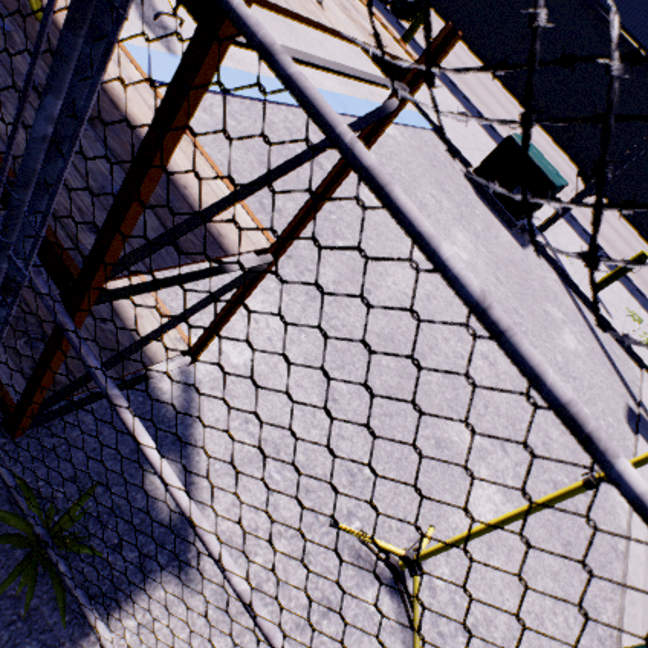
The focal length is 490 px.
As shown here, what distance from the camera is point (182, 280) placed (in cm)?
204

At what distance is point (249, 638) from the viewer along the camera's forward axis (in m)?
2.36

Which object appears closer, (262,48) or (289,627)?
(262,48)

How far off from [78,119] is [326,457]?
259cm

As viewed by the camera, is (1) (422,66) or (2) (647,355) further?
(2) (647,355)

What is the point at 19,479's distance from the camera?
2.08 metres

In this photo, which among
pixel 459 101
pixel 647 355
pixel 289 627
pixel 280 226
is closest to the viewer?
pixel 289 627

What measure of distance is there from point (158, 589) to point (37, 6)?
8.87ft

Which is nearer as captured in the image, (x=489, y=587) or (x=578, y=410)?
(x=578, y=410)

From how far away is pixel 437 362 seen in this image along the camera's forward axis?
4.85 m

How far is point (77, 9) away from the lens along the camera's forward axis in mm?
1078

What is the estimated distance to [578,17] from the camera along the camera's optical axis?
40.5 feet

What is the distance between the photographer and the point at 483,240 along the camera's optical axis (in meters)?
8.02

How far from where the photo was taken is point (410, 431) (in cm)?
396

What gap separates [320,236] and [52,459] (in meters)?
3.25

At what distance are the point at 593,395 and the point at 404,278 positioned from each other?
3.67 meters

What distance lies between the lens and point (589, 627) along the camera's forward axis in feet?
12.7

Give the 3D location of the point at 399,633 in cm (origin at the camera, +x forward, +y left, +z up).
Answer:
(283, -45, -179)

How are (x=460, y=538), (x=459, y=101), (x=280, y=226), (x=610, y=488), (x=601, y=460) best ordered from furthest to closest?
(x=459, y=101) → (x=610, y=488) → (x=280, y=226) → (x=460, y=538) → (x=601, y=460)

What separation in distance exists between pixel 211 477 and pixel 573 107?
14.3 meters

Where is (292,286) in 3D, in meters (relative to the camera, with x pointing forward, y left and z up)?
(4.17, 0.25, 0.32)

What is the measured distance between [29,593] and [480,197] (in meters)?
9.34

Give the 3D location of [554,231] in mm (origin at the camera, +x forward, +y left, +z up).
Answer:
(11071, -5353, 2146)
